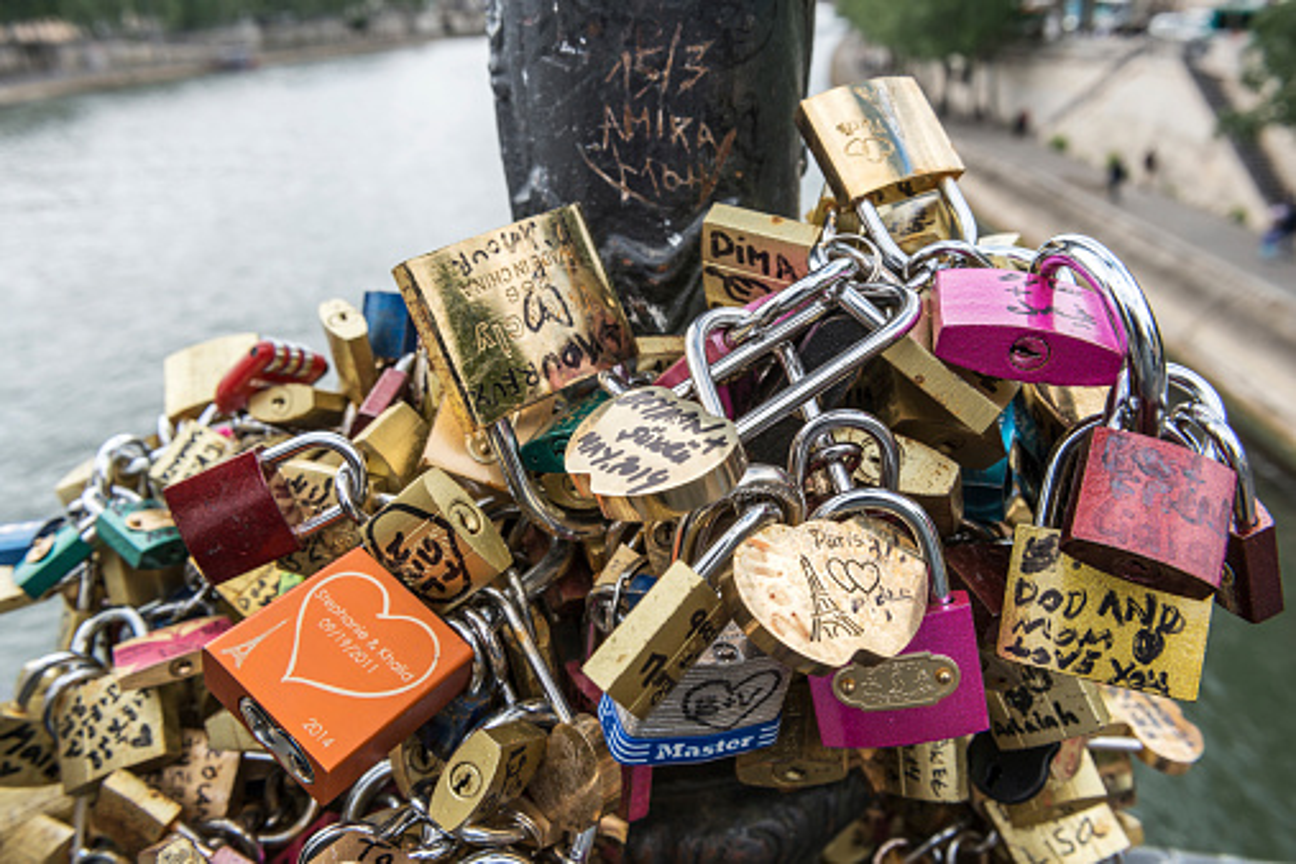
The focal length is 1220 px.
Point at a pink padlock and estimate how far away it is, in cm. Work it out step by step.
Pixel: (913, 673)
Edges: (903, 745), (906, 499)
Apparent span = sqrt((906 - 903)^2 + (745 - 499)^2) = 246 px
Physical span ≈ 5.8 cm
Distance from the camera = focal length * physical span / apparent span = 1220 * 5.8 / 246 = 28.8 cm
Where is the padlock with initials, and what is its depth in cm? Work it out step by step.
Pixel: (338, 673)
Edges: (231, 709), (453, 632)
Apparent span = sqrt((453 - 231)^2 + (709 - 632)^2) = 235 px
Physical span ≈ 5.7 cm
Distance from the camera = focal length * physical span / apparent span = 1220 * 5.7 / 235 = 29.6 cm
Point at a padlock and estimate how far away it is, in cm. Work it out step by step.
Pixel: (1141, 469)
Edges: (1095, 241), (1172, 591)
Apparent span = sqrt((1172 - 1095)^2 + (591 - 241)^2) = 358 px
Physical span ≈ 8.1 cm
Distance from the camera = focal length * physical span / apparent span = 1220 * 8.1 / 358 = 27.6 cm
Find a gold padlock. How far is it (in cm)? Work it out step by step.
Pixel: (515, 315)
Edges: (423, 338), (609, 290)
Apparent span = sqrt((609 - 423)^2 + (338 - 290)^2) = 192 px
Physical span ≈ 5.0 cm
Distance from the camera = focal length * physical span / apparent span = 1220 * 5.0 / 192 = 31.8 cm
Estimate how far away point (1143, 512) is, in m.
0.273
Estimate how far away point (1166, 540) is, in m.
0.270
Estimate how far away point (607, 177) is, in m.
0.359
